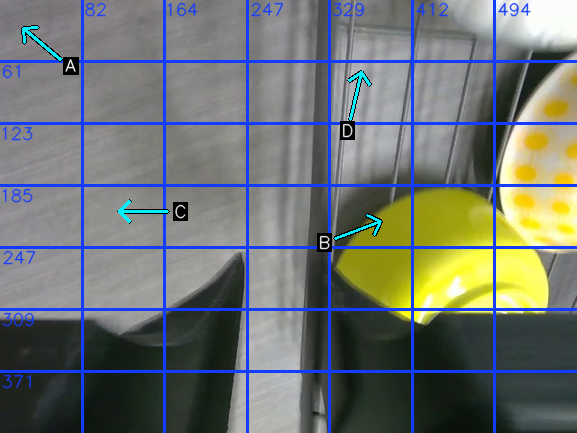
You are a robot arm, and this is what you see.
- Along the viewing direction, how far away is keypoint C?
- ~18.1 cm.
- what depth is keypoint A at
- ~14.3 cm.
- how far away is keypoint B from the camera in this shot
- ~18.1 cm.
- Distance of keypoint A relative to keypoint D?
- ~14.8 cm.
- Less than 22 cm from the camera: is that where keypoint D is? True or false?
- True.
